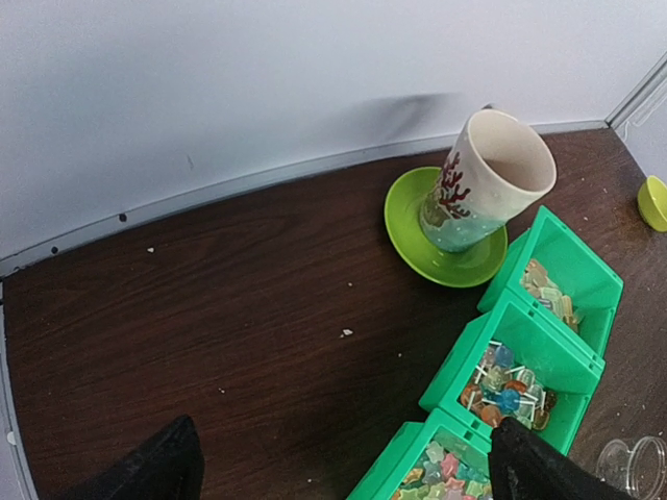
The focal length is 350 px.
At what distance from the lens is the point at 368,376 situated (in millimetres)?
312

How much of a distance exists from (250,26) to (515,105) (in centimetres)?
40.2

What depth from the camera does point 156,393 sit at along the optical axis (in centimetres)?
27.2

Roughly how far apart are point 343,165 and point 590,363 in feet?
1.128

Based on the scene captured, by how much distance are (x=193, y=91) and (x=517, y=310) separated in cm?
32.9

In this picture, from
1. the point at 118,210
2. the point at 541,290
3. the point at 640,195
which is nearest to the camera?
the point at 118,210

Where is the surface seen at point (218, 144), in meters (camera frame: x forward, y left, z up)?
(0.314, 0.120, 0.113)

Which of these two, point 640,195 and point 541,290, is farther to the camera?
point 640,195

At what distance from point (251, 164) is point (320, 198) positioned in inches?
3.34

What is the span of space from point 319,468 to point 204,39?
1.169ft

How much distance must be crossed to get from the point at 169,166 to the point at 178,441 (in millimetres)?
300

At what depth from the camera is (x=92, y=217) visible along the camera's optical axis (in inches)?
12.18

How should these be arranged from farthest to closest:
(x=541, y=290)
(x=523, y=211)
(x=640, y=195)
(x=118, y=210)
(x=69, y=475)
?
(x=640, y=195), (x=523, y=211), (x=541, y=290), (x=118, y=210), (x=69, y=475)

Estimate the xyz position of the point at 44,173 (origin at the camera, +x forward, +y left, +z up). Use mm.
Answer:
(228, 265, 77)

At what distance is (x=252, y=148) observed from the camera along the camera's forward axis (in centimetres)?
34.1

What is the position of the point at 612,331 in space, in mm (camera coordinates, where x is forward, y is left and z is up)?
(379, -372, -98)

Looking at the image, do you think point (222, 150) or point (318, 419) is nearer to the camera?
point (318, 419)

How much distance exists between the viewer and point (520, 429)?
7.8cm

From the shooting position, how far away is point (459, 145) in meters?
0.273

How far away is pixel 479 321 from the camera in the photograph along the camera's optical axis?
0.307 m

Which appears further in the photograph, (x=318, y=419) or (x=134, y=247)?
(x=134, y=247)

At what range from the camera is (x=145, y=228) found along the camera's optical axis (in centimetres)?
33.1

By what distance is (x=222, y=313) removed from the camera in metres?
0.313
